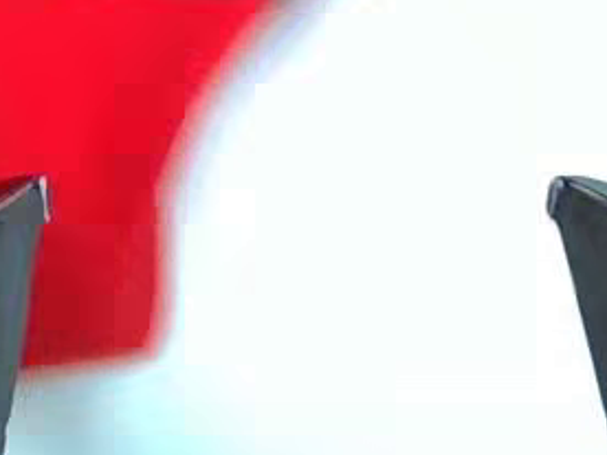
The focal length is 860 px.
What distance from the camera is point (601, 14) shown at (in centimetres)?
17.1

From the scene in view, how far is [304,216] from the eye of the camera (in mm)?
152

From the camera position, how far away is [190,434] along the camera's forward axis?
0.144 metres

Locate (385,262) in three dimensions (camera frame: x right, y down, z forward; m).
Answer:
(0.014, 0.006, 0.156)

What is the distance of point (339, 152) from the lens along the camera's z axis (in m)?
0.154

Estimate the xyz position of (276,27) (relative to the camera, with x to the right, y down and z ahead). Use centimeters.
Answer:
(-0.5, -3.5, 15.0)

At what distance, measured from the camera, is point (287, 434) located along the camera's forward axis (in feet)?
0.488

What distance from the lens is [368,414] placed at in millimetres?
153

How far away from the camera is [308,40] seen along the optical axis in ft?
0.499

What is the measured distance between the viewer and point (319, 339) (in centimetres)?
15.2

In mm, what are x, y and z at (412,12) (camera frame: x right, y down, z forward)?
(20, -40, 158)

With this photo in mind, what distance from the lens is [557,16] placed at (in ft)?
0.550
